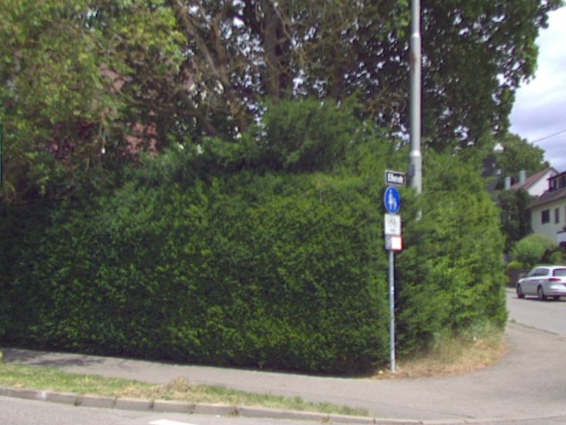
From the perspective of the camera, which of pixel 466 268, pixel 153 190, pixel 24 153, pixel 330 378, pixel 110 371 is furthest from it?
pixel 24 153

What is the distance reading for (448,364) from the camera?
39.7ft

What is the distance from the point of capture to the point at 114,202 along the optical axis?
14.9 metres

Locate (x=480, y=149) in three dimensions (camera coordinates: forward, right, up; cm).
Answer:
(1693, 420, 129)

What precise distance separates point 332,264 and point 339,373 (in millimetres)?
1616

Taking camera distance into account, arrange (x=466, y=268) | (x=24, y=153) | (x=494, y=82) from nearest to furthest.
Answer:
(x=466, y=268) → (x=24, y=153) → (x=494, y=82)

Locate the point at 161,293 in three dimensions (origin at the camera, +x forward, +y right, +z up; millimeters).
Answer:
(13817, -2225, -1436)

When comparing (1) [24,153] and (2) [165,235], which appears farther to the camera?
(1) [24,153]

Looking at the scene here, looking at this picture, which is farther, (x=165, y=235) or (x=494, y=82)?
(x=494, y=82)

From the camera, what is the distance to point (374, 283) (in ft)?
37.9

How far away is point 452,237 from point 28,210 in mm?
9231

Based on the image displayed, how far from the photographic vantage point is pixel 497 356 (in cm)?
1298

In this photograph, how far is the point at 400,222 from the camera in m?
11.9

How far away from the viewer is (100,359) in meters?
14.0

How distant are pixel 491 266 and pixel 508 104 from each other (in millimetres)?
5855

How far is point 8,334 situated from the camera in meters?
16.5

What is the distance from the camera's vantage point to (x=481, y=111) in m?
19.2

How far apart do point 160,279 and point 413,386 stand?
209 inches

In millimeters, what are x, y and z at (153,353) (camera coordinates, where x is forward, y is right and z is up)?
(14010, -2420, -2551)

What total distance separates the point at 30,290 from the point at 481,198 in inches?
378

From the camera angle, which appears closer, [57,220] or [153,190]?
[153,190]

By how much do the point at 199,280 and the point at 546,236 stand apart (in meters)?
45.0

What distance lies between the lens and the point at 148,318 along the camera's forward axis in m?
14.0
